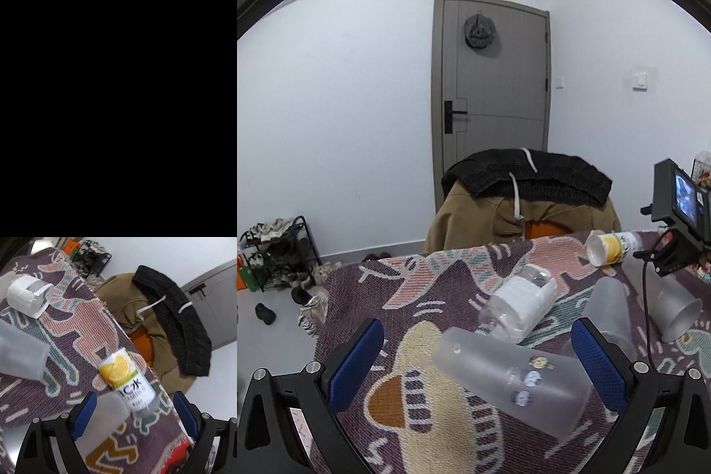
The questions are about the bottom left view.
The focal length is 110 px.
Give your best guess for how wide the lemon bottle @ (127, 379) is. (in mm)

54

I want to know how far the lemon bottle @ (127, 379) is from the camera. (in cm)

17.7

